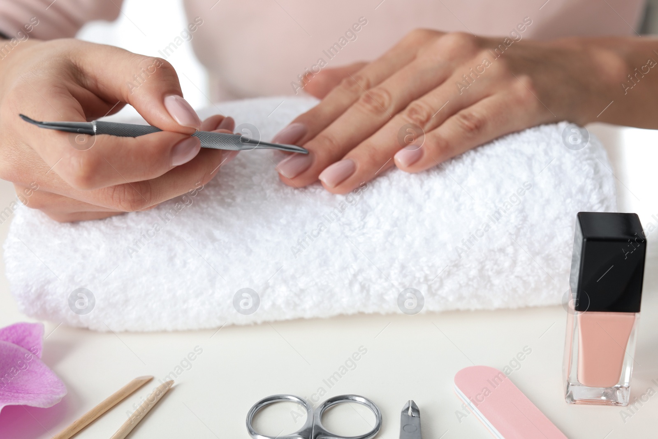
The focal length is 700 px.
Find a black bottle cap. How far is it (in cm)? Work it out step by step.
Pixel: (607, 262)
Opposite edges: (606, 310), (610, 213)
Size in the image = √((610 − 606)² + (310 − 213)²) = 97 px
Actual size ≈ 3.8 cm
Depth = focal length × actual size ÷ size in the image = 700 × 3.8 ÷ 97 = 27.4 cm
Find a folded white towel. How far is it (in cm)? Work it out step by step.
Pixel: (318, 240)
Opposite edges: (9, 277), (612, 203)
Size in the image = √((612 − 9)² + (277 − 203)²) = 608 px
Actual size ≈ 28.9 cm
Depth = focal length × actual size ÷ size in the image = 700 × 28.9 ÷ 608 = 33.3 cm
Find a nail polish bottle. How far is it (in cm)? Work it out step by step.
Pixel: (603, 307)
Opposite edges: (595, 402), (611, 213)
Size in the image = √((611 − 595)² + (402 − 213)²) = 190 px
Actual size ≈ 7.6 cm
Depth = focal length × actual size ÷ size in the image = 700 × 7.6 ÷ 190 = 28.0 cm
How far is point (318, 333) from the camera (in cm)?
33.6
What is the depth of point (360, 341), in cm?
32.9
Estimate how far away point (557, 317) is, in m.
0.34
